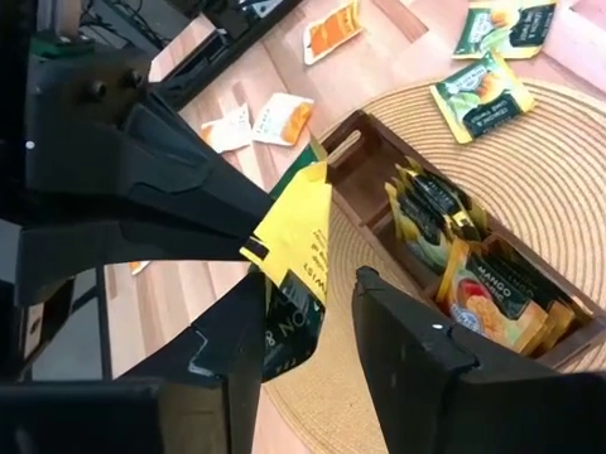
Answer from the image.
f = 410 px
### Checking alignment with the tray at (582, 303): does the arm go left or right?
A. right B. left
A. right

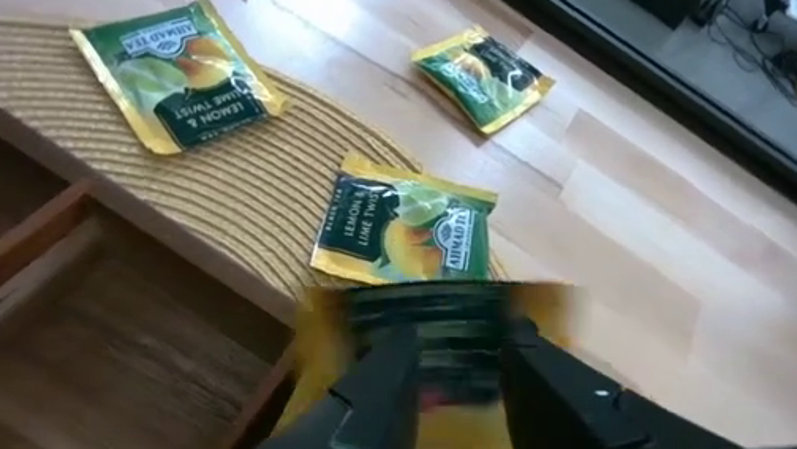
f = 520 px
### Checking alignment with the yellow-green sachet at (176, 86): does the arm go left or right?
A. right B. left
B. left

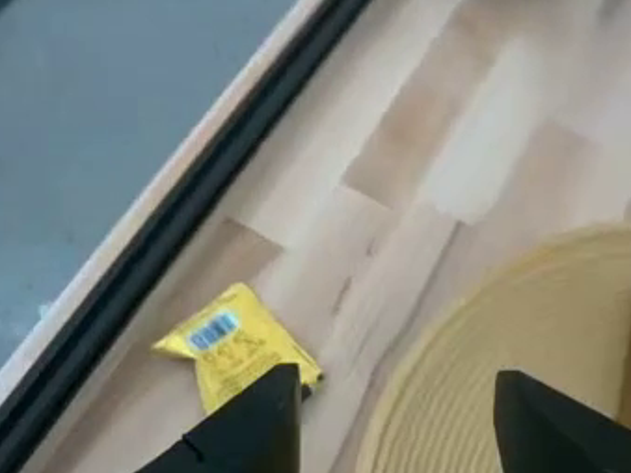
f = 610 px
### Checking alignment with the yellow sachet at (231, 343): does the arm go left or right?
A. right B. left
B. left

